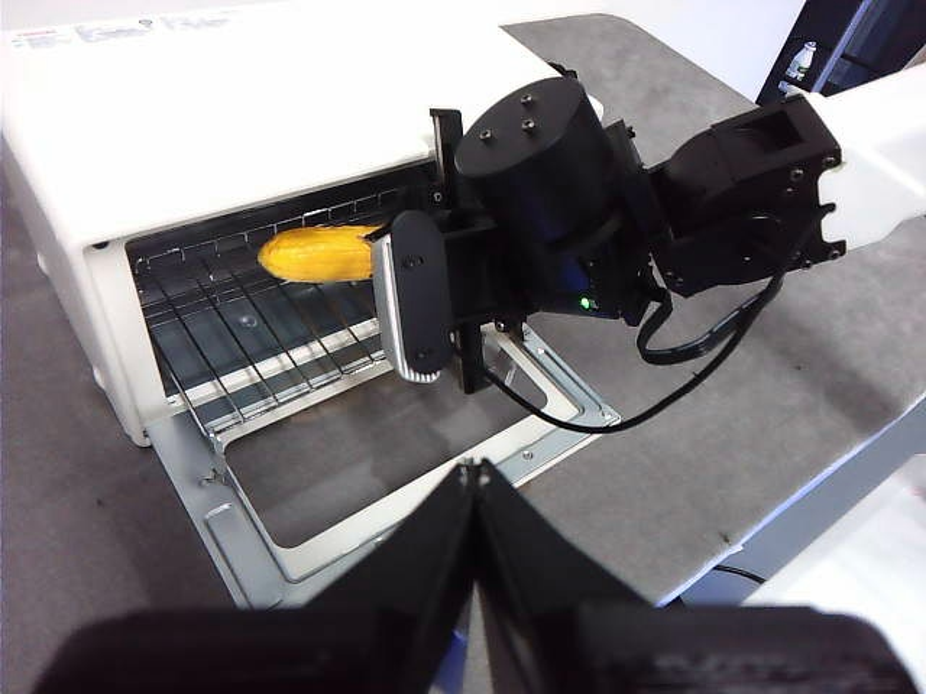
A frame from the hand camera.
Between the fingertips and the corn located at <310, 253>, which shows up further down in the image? The fingertips are further down in the image.
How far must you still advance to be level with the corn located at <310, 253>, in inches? Along the gripper's pointing direction, the corn located at <310, 253> lies ahead of the fingertips by 9.2 inches.
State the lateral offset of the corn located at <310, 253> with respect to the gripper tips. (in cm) The sideways correction needed to align the end effector with the corn located at <310, 253> is 8.7 centimetres left.
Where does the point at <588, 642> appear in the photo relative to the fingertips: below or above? The point at <588, 642> appears below the fingertips in the photo.
